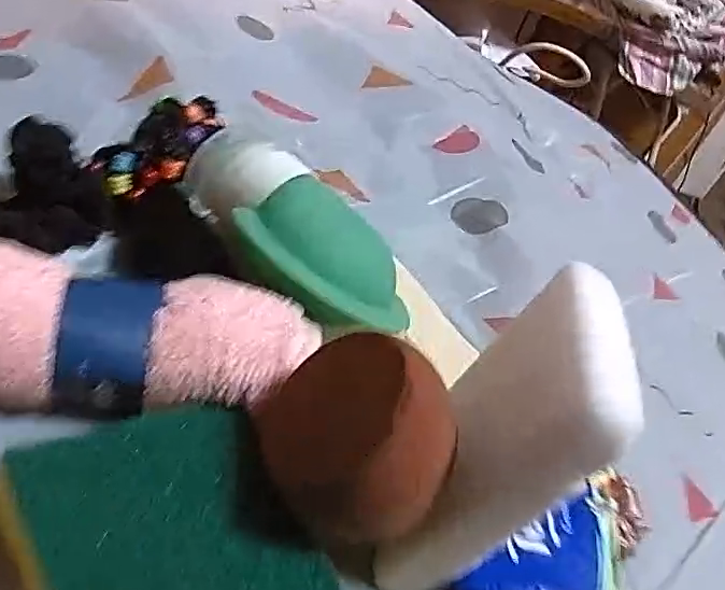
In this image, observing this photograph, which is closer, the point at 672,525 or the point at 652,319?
the point at 672,525

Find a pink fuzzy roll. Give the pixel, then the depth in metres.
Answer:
[86, 345], 0.165 metres

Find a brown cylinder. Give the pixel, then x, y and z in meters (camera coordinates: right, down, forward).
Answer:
(355,447), at (-0.001, 0.031, 0.135)

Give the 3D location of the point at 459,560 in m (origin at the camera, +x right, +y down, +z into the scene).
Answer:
(0.027, 0.068, 0.163)

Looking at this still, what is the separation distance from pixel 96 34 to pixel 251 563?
0.315 m

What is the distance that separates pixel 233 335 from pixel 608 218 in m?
0.346

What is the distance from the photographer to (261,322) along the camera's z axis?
18.1 centimetres

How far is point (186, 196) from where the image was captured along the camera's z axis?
0.231 metres

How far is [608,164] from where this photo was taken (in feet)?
1.692

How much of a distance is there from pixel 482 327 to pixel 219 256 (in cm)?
12.5

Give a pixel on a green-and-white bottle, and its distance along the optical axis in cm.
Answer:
(301, 226), 20.9 cm

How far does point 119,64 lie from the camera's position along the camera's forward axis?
326 millimetres

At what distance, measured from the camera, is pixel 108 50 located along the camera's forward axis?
33.2 cm

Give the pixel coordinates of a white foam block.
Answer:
(538, 420)

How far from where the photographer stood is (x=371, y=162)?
35.5 cm

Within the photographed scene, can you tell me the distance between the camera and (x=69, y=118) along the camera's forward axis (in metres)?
0.283

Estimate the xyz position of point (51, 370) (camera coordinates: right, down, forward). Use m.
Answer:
(-0.083, 0.018, 0.162)

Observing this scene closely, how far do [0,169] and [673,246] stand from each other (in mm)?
455

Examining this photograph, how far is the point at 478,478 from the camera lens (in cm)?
15.3

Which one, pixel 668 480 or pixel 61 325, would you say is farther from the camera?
pixel 668 480

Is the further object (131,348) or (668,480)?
(668,480)

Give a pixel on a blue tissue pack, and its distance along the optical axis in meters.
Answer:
(538, 571), 0.174 meters
